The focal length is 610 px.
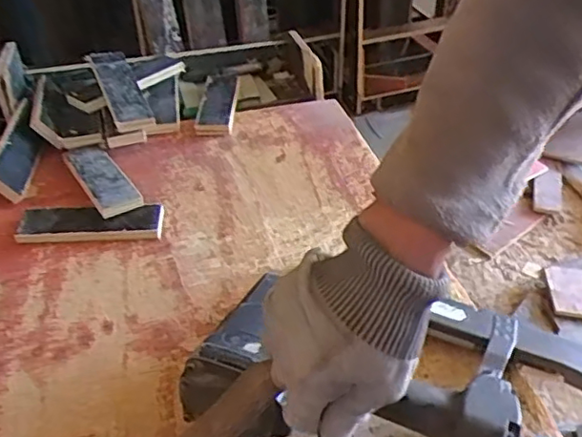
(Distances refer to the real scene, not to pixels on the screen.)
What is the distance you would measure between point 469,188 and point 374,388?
0.431ft

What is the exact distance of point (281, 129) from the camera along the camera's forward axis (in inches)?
34.91

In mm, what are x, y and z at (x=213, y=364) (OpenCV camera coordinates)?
(-59, 111, 467)

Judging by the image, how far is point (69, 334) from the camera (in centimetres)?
59.8

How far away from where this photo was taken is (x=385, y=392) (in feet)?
1.228

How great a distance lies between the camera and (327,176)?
2.595ft

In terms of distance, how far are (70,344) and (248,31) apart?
3.571ft

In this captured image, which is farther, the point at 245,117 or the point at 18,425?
the point at 245,117

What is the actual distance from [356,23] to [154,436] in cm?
173.5

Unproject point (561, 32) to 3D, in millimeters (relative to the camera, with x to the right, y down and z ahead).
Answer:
(146, -100, 331)

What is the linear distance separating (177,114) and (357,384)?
64.7cm

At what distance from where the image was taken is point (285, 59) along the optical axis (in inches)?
41.49

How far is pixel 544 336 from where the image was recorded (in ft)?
4.500

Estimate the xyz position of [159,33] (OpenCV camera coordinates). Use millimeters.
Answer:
(-275, -386, 1286)

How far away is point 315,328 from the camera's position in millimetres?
367

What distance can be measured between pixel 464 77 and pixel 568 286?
127.7cm

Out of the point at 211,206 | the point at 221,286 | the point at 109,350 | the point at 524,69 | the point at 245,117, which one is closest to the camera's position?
the point at 524,69

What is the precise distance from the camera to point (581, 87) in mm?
344

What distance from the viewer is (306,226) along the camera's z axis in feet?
2.350

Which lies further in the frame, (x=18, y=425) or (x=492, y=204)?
(x=18, y=425)

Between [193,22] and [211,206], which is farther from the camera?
[193,22]

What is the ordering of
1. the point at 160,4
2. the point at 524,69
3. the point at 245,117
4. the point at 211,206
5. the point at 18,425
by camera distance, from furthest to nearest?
the point at 160,4, the point at 245,117, the point at 211,206, the point at 18,425, the point at 524,69

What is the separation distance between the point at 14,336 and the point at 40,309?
0.121 feet
